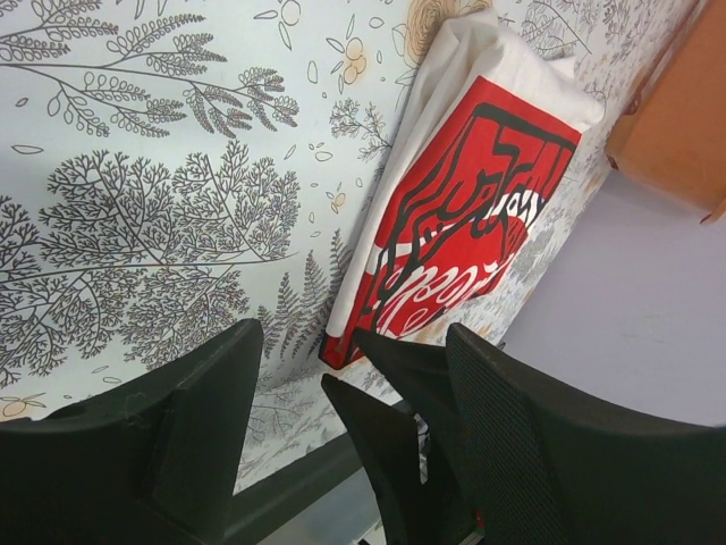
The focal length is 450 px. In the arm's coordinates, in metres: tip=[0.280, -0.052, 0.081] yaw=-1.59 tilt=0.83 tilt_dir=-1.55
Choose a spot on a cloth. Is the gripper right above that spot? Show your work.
Cloth: pixel (495, 122)
Going straight down, the gripper lands at: (225, 234)
Offset right in the picture ≈ 0.166 m
Offset up in the picture ≈ -0.008 m, ignoring height (the point only appears above the landing spot because of the viewpoint)
Picture right, in the arm's axes = (cos(yaw), sin(yaw)) = (cos(-1.59), sin(-1.59)) = (-0.019, -1.000)
Picture up, in the arm's axes = (-sin(yaw), cos(yaw)) = (1.000, -0.019)
Move = offset right × picture right + offset up × picture up = 0.166 × (-0.019, -1.000) + (-0.008) × (1.000, -0.019) = (-0.011, -0.166) m
New position = tip + move = (0.280, -0.052) + (-0.011, -0.166) = (0.269, -0.218) m
Distance to move = √((-0.011)² + (-0.166)²) = 0.166 m
Lined up (within 0.02 m)? 0.166 ≥ 0.02, so no
